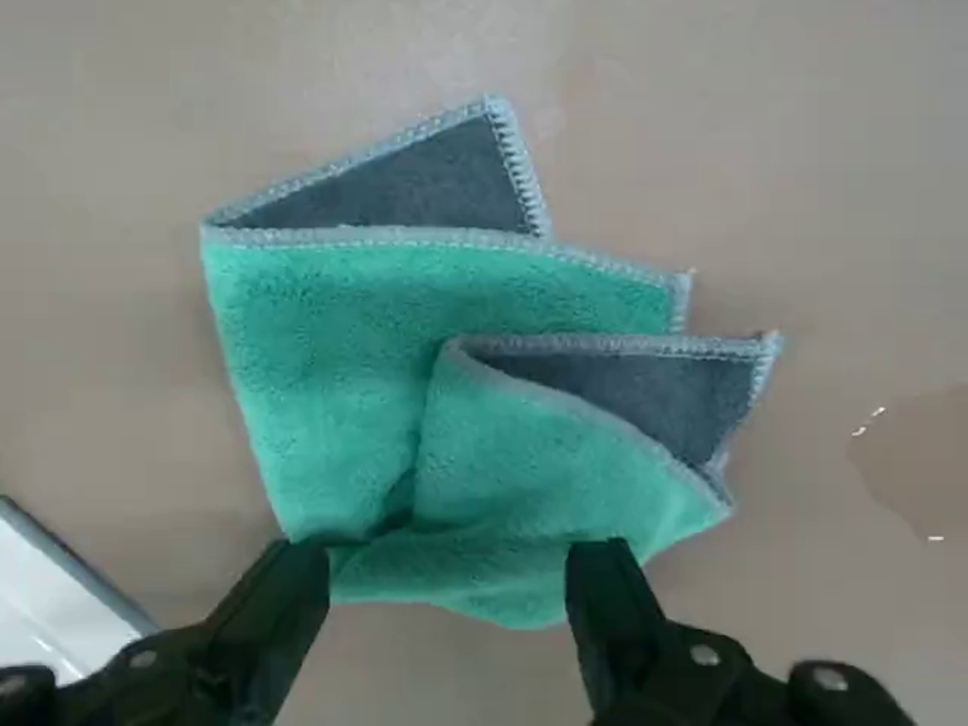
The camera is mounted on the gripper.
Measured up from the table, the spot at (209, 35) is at 0.0 cm.
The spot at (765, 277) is 0.0 cm above the table.
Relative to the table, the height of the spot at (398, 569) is 2.3 cm.
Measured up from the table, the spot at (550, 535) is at 2.5 cm.
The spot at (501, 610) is 2.1 cm above the table.
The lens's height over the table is 17.3 cm.
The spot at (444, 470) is 2.0 cm above the table.
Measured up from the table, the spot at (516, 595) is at 2.2 cm.
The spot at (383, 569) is 2.3 cm above the table.
